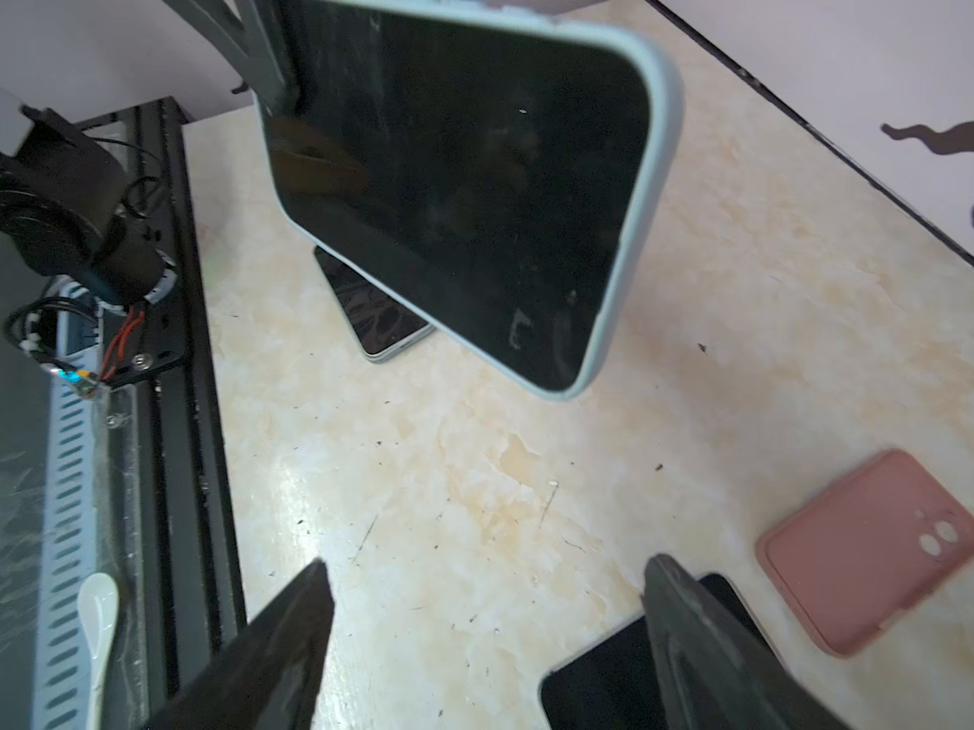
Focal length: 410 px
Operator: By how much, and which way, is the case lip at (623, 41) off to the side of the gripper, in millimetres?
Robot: right 21 millimetres
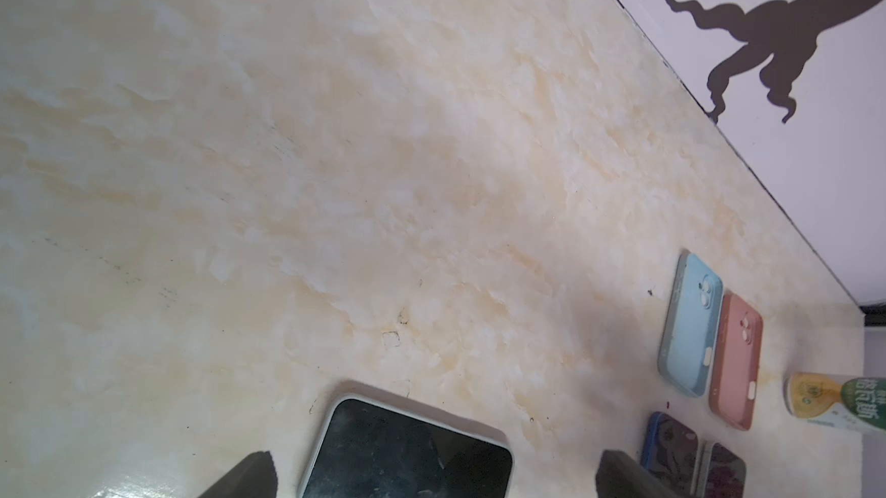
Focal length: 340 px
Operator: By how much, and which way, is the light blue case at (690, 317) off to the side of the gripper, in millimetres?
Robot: right 306 millimetres
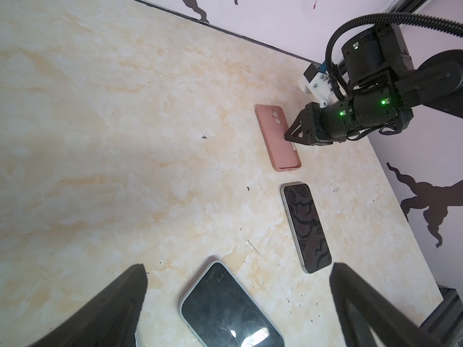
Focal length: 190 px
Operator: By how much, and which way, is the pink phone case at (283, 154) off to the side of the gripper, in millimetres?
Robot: right 102 millimetres
